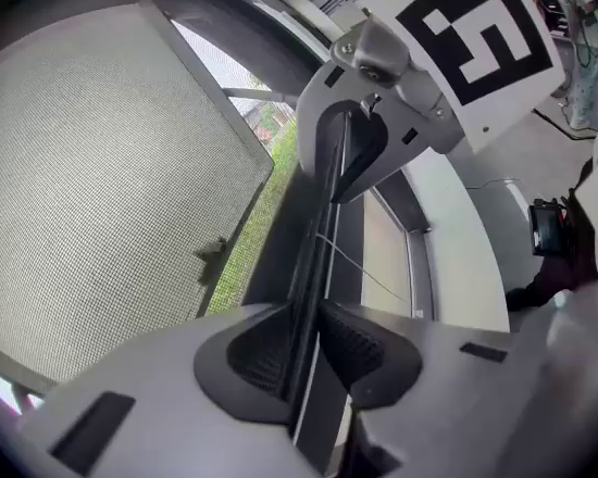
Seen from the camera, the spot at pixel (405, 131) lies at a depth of 88 millimetres.
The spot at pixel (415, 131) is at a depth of 85 millimetres.
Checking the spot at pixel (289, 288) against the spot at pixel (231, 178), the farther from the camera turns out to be the spot at pixel (231, 178).
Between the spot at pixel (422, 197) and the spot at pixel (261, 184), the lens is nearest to the spot at pixel (261, 184).
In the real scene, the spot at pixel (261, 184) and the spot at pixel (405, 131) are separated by 468 millimetres, point to point.
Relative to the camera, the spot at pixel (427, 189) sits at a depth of 775 millimetres.
